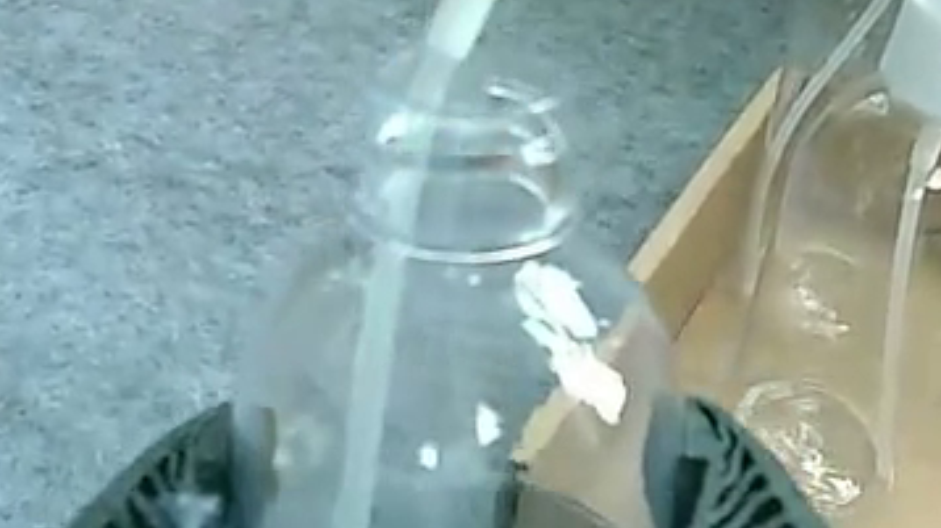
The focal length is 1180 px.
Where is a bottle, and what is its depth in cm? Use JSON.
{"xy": [537, 447], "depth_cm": 12.1}
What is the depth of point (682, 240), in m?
0.258
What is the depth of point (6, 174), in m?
0.318
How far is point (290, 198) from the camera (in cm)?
31.8
